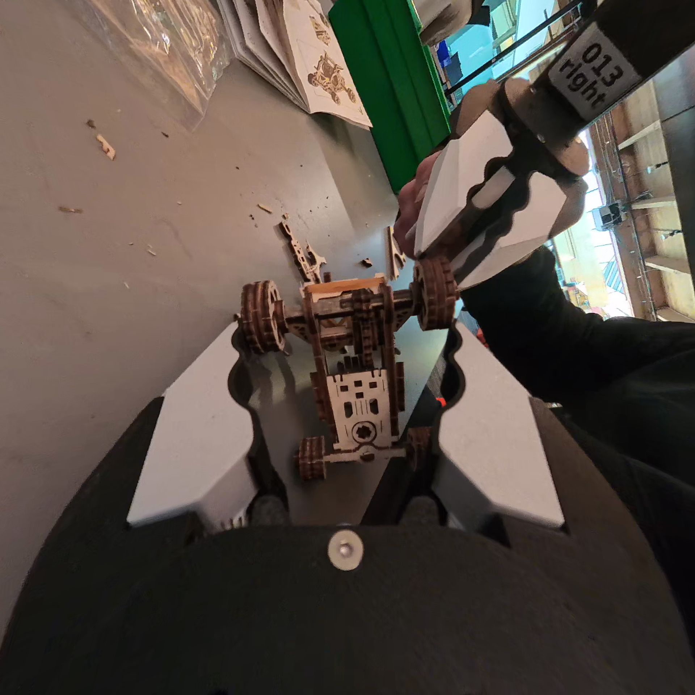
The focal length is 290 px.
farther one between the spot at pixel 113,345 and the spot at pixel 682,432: the spot at pixel 682,432
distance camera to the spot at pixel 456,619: 4 centimetres
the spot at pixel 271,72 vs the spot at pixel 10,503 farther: the spot at pixel 271,72
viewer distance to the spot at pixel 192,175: 15 centimetres
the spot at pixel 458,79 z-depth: 436 centimetres
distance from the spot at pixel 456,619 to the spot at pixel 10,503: 11 centimetres
